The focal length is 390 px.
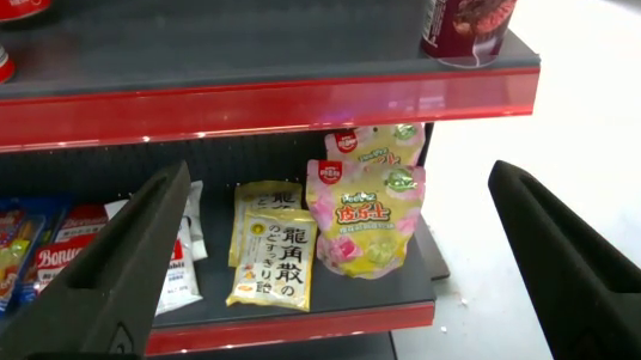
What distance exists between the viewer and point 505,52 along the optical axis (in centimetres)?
34.3

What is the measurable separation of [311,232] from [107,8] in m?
0.464

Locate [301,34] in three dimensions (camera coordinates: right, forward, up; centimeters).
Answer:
(-1.8, 37.6, 13.8)

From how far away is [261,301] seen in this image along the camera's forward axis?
2.053 ft

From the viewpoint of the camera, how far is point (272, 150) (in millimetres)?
789

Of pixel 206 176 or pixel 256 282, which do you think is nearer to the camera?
pixel 256 282

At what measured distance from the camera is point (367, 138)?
0.579 metres

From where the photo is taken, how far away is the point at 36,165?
735 millimetres

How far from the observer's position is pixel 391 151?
0.584 meters

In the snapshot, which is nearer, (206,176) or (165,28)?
(165,28)

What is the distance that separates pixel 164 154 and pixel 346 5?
489 mm

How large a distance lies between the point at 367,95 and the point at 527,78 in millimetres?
141

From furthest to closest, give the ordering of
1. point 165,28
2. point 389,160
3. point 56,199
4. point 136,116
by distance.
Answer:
point 56,199 > point 389,160 > point 165,28 > point 136,116

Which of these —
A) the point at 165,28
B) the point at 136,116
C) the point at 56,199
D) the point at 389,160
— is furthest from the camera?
the point at 56,199

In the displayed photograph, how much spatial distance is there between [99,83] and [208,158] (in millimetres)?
478

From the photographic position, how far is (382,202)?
0.598m

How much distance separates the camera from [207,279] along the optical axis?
0.665 m

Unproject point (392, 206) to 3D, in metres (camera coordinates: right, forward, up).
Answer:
(0.108, 0.601, -0.040)

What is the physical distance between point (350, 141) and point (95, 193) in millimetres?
549

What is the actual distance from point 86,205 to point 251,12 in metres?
0.555

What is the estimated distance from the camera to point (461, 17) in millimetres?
304

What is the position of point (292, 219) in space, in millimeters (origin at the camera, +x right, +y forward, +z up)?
(-54, 736, -74)

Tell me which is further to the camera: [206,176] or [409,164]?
[206,176]
